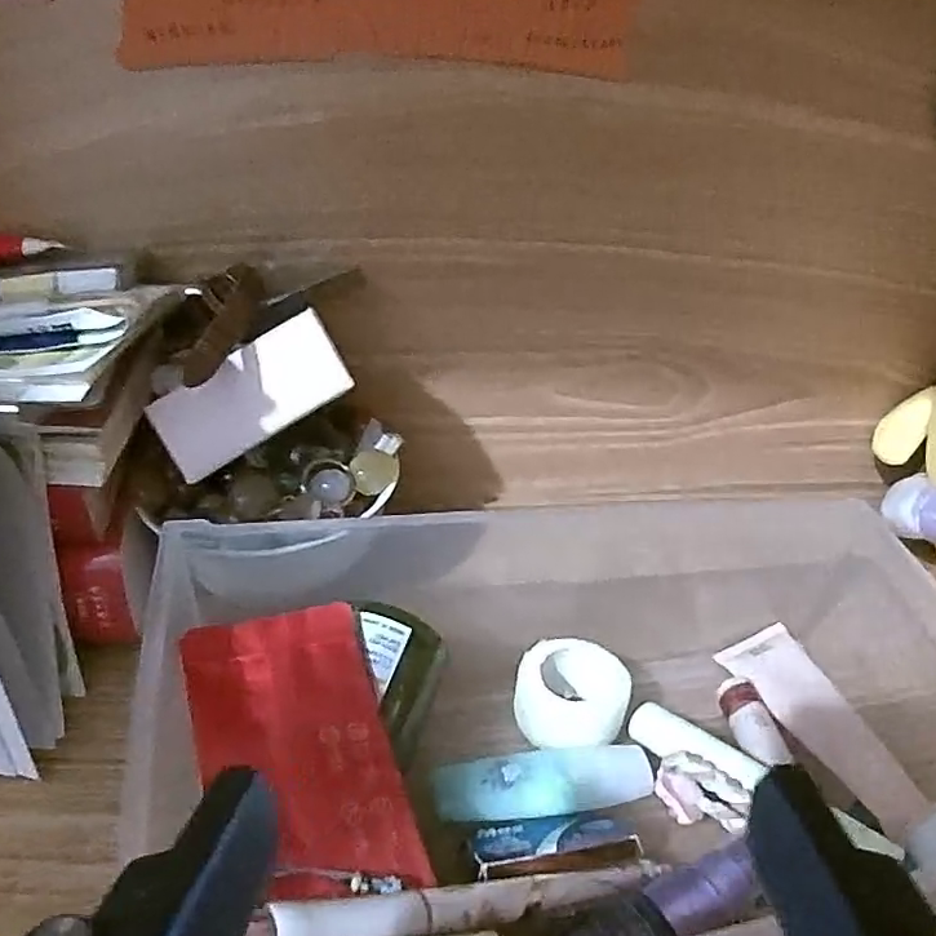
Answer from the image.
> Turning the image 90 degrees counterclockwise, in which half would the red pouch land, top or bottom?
bottom
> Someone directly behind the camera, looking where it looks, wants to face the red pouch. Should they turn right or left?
left
